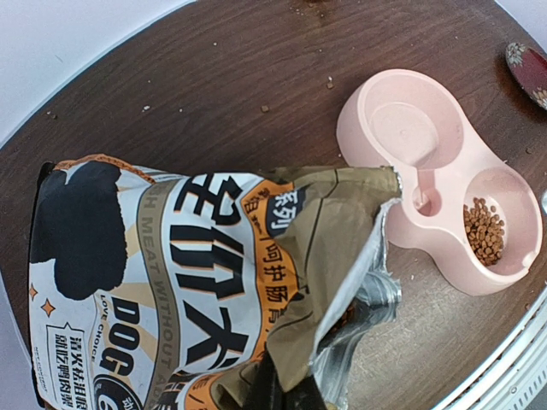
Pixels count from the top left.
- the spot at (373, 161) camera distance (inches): 11.0
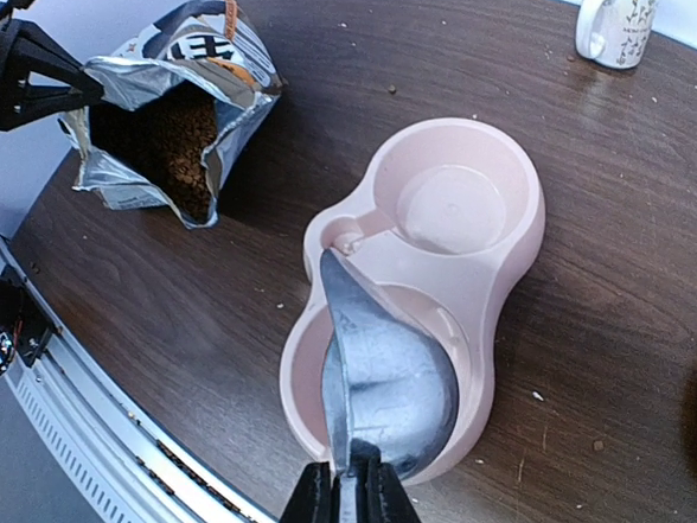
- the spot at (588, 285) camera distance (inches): 11.4
